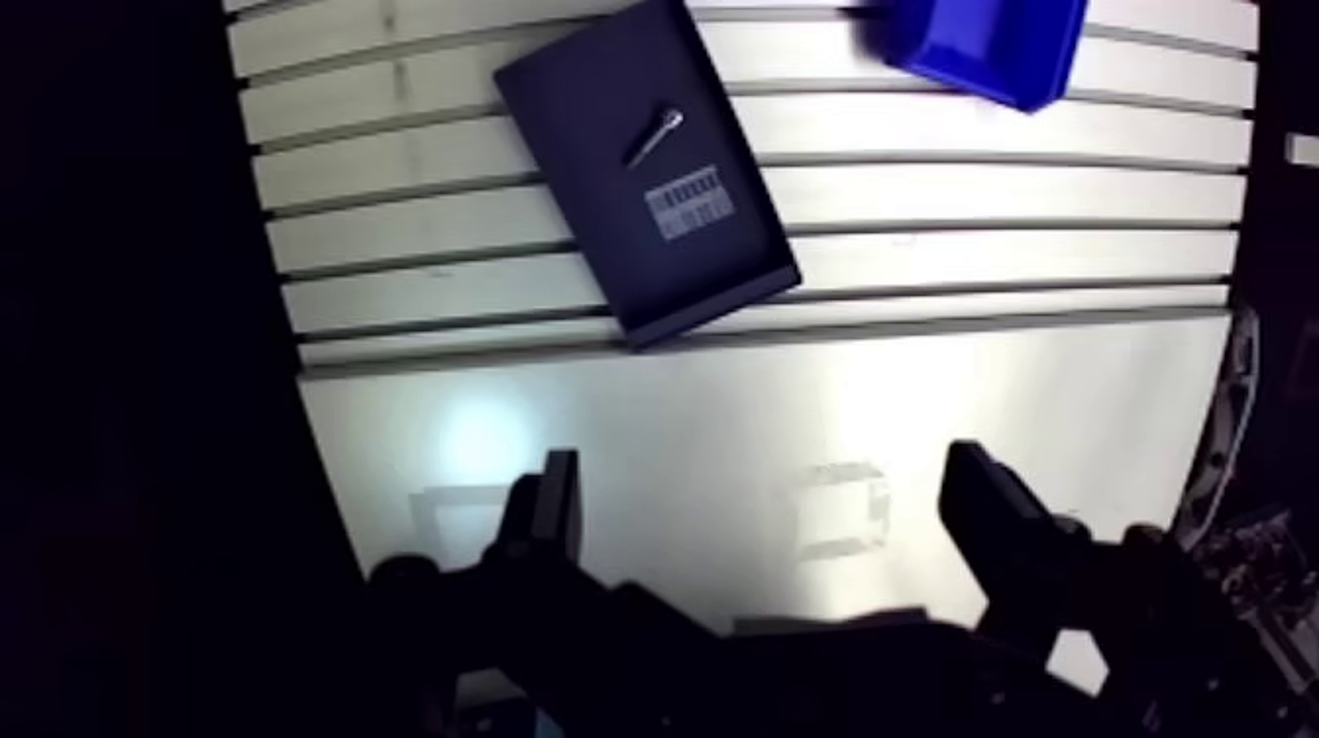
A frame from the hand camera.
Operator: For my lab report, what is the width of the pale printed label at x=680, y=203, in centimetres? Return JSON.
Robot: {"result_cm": 3.7}
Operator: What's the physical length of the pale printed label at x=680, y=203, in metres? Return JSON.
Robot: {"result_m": 0.052}
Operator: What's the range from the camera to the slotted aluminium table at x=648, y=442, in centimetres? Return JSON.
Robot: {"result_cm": 56.7}
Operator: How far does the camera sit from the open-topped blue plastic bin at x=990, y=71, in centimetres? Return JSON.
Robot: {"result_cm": 43.7}
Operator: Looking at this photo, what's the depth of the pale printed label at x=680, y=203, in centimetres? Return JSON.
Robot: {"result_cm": 49.0}
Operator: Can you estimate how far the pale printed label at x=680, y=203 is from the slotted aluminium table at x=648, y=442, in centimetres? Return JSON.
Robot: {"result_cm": 18.2}
